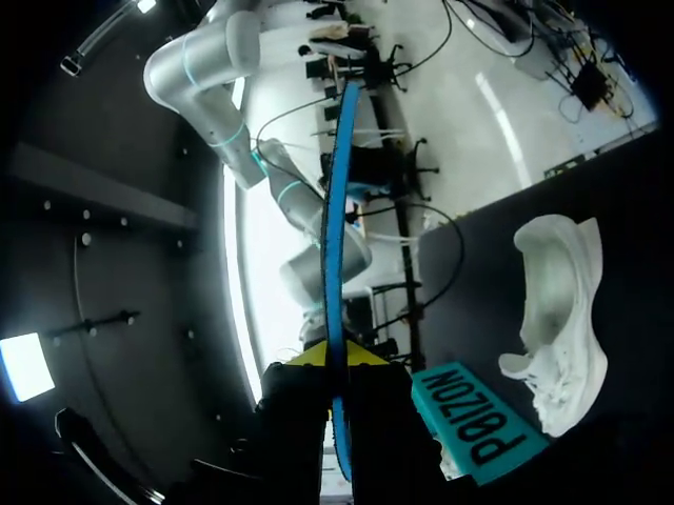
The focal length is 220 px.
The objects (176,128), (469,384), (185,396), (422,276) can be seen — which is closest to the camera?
(469,384)

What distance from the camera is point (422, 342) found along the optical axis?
112.49 inches

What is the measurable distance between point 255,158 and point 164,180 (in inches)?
114.84

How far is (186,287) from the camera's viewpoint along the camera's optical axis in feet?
8.909

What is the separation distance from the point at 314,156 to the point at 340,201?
3390mm

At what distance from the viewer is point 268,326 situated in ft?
10.177

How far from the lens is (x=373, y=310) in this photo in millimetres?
2551

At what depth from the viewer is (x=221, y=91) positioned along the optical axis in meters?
0.284

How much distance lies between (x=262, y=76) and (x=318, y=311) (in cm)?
495.4

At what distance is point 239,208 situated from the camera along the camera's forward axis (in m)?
3.147

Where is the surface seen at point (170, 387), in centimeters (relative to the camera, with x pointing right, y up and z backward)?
(-211.7, -163.8, -184.3)

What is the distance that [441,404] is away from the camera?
1.157 ft

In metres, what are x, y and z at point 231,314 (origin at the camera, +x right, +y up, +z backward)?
(-1.406, -0.739, -2.637)

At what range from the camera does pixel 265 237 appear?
10.204 feet

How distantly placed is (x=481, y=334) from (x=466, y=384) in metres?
0.126

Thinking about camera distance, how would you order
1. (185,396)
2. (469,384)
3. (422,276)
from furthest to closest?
(185,396) → (422,276) → (469,384)

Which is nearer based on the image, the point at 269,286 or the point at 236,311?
the point at 236,311

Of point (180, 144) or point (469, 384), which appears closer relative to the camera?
point (469, 384)

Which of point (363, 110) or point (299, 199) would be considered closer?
point (299, 199)

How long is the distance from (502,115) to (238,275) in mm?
3274

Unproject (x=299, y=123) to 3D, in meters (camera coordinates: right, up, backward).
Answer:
(-0.621, 2.198, -3.121)

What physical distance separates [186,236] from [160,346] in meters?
1.624

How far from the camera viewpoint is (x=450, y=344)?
22.36 inches
